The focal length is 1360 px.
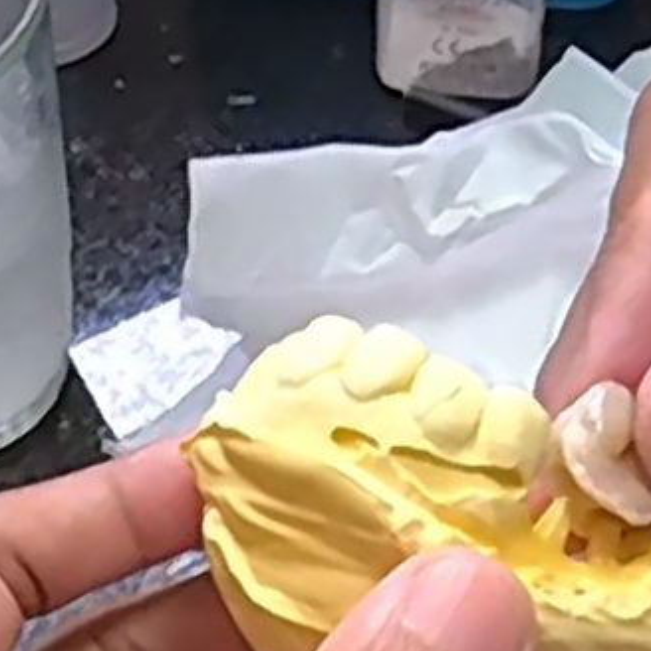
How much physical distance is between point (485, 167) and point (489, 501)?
10.2 cm

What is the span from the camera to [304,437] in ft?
0.496

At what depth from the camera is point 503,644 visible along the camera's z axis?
136 millimetres

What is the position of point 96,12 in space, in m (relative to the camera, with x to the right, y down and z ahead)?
(-0.060, -0.083, 0.356)

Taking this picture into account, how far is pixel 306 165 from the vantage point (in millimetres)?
231

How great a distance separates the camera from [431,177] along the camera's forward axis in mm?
236

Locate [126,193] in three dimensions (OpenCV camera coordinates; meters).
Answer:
(-0.047, -0.031, 0.322)

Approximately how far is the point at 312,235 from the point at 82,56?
0.144 metres

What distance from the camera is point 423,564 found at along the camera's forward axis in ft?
0.455

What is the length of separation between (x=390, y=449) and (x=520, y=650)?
0.083ft

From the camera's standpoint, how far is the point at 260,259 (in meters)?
0.234

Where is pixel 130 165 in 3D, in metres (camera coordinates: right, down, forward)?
(-0.047, -0.039, 0.329)

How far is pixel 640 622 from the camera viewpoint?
0.146m

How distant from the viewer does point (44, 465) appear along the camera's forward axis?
0.272 metres

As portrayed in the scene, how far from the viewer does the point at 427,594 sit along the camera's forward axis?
0.136m

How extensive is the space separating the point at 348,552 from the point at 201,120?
0.692ft
